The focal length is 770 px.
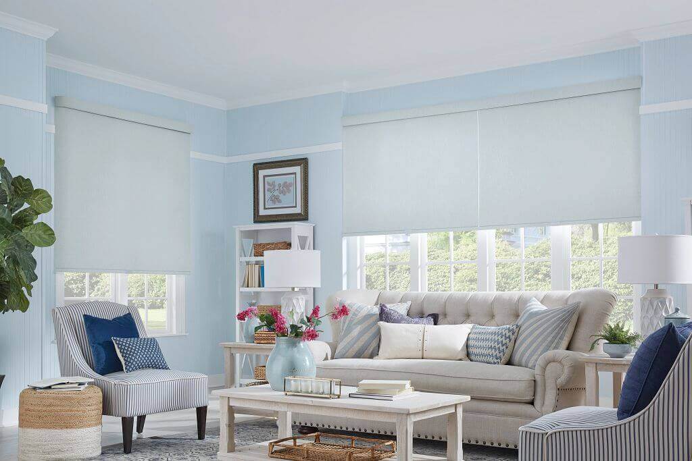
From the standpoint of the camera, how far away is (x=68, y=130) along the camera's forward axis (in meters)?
6.05

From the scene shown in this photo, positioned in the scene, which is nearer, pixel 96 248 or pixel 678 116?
pixel 678 116

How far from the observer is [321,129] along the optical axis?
6977 millimetres

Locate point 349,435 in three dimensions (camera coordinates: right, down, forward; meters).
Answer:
(0.02, 1.30, 4.87)

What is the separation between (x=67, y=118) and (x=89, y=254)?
1094mm

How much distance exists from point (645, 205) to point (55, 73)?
456 cm

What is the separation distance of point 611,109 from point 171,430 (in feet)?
12.6

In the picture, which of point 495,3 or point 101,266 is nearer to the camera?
point 495,3

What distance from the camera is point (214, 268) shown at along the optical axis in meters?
7.35

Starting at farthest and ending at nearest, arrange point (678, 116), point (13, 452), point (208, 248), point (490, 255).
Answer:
point (208, 248), point (490, 255), point (678, 116), point (13, 452)

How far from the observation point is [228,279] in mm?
7430

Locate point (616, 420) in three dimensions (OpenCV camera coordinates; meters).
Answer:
(1.03, 0.72, 2.92)

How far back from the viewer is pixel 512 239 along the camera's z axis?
615 centimetres

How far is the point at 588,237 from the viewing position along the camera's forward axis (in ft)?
19.1

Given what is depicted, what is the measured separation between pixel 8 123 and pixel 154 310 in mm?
2273

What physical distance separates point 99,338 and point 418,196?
2.88 meters

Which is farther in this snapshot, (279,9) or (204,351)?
(204,351)

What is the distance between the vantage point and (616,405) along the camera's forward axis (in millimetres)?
4699

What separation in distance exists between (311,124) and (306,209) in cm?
79

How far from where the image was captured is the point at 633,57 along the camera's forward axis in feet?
18.2

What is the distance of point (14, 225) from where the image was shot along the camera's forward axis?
4625mm

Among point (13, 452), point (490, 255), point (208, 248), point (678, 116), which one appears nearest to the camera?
point (13, 452)

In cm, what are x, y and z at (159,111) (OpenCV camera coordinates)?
(-169, -108, 694)
